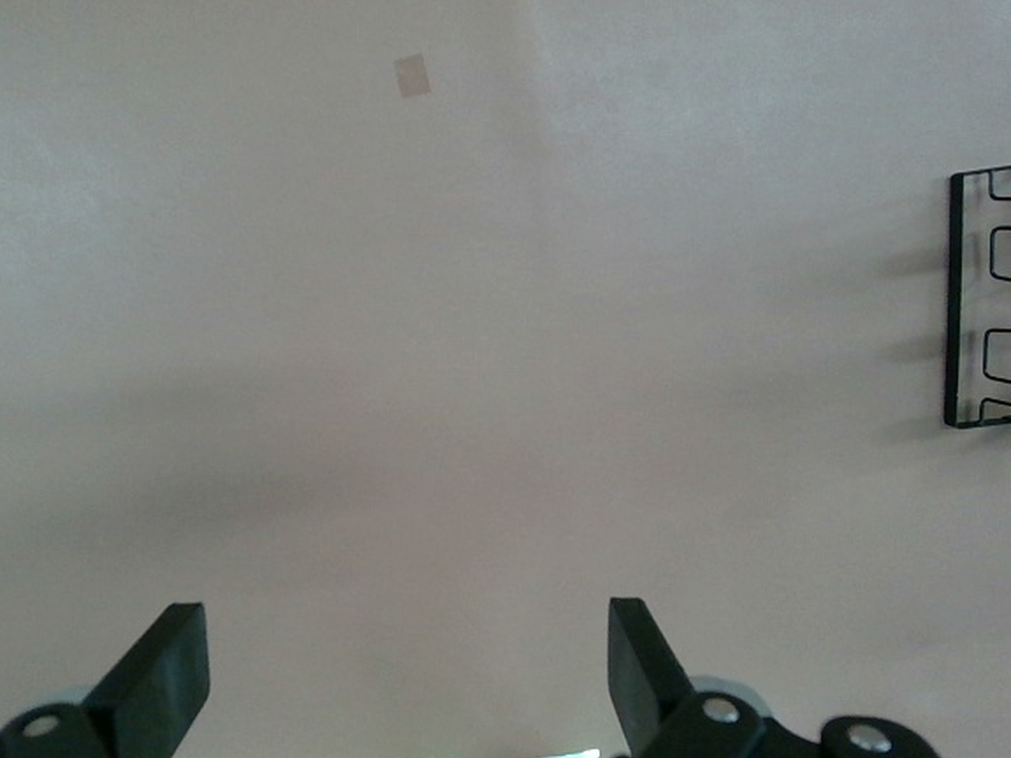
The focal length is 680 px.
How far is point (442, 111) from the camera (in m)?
0.546
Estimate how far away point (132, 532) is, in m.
0.599
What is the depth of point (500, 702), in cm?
65.0
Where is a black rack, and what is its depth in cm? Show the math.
Location: (978, 194)
Edge pixels: (977, 171), (977, 426)
Size in pixels = 426 - 171 = 255 px
Physical size ~ 22.8 cm
Depth = focal length * physical size / size in pixels = 680 * 22.8 / 255 = 60.8 cm
